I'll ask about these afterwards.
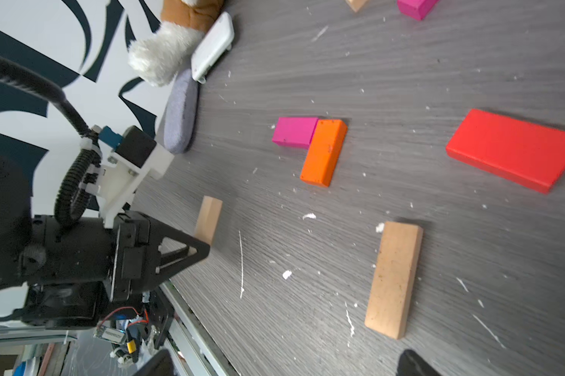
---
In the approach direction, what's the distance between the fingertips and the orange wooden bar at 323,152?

Roughly 185mm.

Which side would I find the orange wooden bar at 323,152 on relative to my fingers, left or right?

For the orange wooden bar at 323,152, it's right.

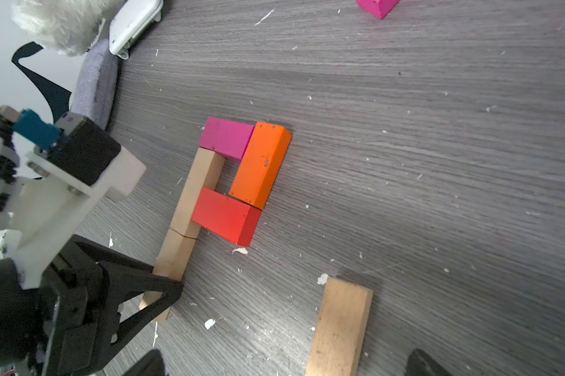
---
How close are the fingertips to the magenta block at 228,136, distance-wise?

About 177mm from the magenta block at 228,136.

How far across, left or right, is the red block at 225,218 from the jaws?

About 52mm left.

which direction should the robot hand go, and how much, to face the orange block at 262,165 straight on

Move the gripper 23mm left and 33mm up.

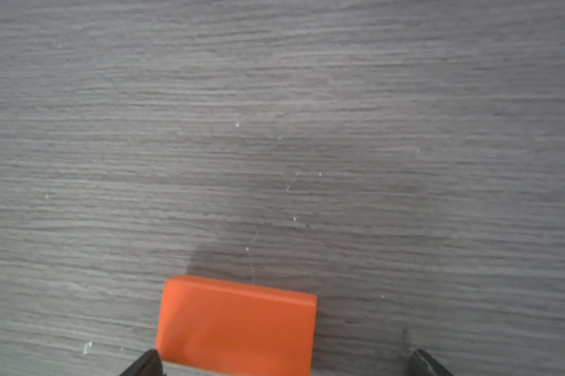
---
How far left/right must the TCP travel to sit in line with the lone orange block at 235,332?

It comes to 20mm left.

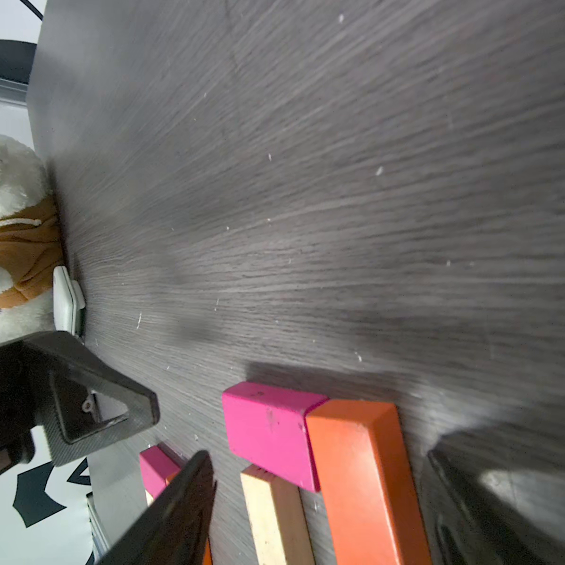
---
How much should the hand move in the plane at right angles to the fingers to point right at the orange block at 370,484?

I'd say 13mm right and 3mm down.

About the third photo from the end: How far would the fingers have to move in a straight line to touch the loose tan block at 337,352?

53mm in a straight line.

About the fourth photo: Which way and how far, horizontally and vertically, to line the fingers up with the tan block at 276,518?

I'd say 21mm left and 54mm down.

